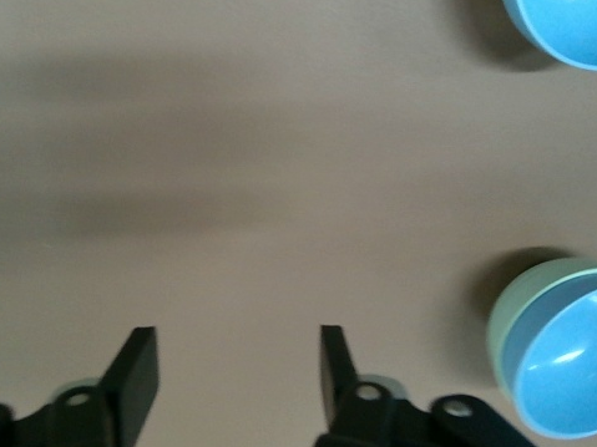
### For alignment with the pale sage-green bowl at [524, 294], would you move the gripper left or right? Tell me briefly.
Right for the pale sage-green bowl at [524, 294].

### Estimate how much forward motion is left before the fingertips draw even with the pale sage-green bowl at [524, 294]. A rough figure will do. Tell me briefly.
About 7 inches.

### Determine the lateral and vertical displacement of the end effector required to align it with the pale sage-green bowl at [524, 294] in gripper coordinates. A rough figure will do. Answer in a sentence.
Go 8 inches right and 2 inches down.

